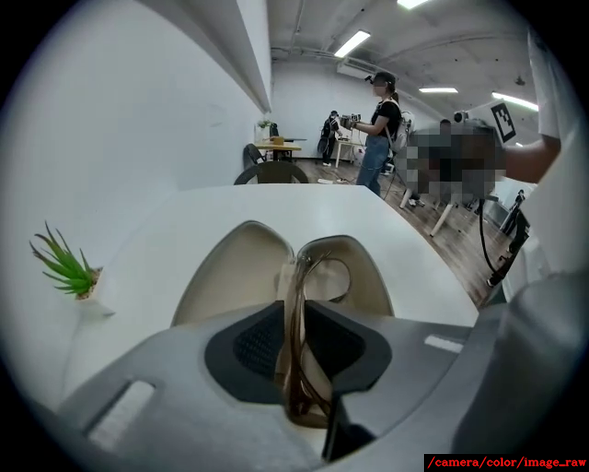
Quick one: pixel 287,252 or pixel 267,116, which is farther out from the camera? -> Farther: pixel 267,116
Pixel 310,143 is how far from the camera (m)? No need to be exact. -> Roughly 4.1 metres from the viewpoint.
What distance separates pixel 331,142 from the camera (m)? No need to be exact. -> It's roughly 3.6 metres from the lens.
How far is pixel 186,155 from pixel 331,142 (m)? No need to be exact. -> That's roughly 4.3 metres.
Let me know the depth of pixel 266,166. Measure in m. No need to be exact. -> Estimated at 1.0 metres.
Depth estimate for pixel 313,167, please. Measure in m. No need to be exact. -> I'd say 3.6 metres.
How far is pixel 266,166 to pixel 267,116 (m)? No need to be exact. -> That's roughly 3.5 metres.
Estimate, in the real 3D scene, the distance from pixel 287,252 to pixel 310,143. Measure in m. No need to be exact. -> roughly 4.9 metres
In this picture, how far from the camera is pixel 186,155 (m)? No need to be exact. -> Pixel 186,155 sits about 0.4 metres away.
